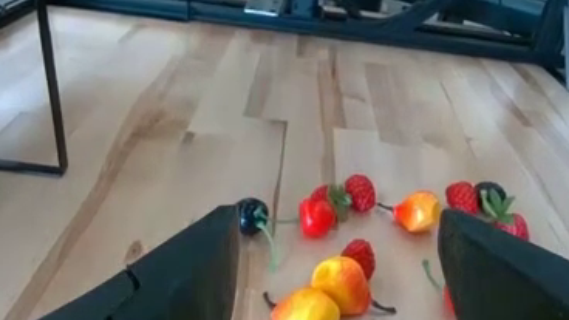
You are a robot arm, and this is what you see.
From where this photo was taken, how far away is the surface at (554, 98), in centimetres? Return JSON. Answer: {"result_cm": 59.0}
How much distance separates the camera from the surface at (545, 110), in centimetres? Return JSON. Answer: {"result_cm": 56.0}
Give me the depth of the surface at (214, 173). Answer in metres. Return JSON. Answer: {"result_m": 0.398}
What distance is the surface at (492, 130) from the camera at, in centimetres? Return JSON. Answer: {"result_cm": 51.2}
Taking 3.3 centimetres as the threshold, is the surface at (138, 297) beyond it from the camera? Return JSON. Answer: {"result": true}
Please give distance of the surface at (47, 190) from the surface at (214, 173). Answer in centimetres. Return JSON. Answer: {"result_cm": 12.0}
